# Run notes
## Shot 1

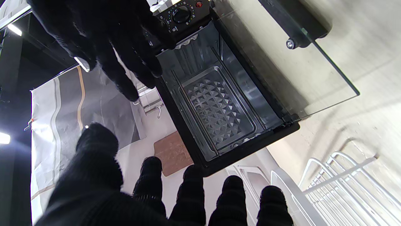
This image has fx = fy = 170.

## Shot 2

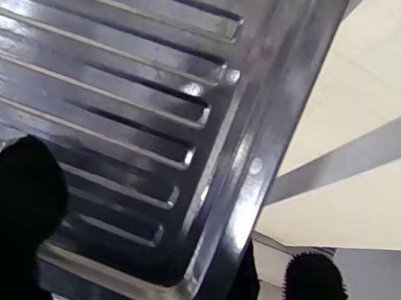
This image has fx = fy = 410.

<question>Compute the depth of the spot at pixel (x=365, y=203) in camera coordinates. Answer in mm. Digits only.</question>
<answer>407</answer>
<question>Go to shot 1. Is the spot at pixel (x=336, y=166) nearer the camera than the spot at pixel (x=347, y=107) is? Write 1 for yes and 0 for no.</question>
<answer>0</answer>
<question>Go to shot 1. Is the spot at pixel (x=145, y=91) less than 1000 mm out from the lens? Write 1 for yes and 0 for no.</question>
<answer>1</answer>
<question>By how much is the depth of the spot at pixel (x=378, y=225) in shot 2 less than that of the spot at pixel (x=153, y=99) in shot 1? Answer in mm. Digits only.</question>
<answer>311</answer>
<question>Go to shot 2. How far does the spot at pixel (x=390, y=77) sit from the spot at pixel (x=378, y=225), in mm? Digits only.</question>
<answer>251</answer>
